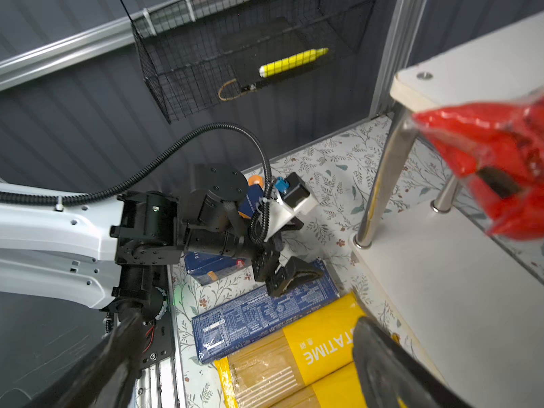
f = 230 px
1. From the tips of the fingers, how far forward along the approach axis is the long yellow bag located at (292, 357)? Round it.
16 cm
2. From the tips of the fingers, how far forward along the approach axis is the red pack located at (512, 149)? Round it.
4 cm
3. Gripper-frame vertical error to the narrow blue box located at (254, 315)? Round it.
27 cm down
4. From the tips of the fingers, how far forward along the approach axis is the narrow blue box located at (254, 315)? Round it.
22 cm
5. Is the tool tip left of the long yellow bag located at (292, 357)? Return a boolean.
true
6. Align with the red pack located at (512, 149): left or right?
right
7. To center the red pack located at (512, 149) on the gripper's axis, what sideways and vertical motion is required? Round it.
12 cm right, 6 cm up
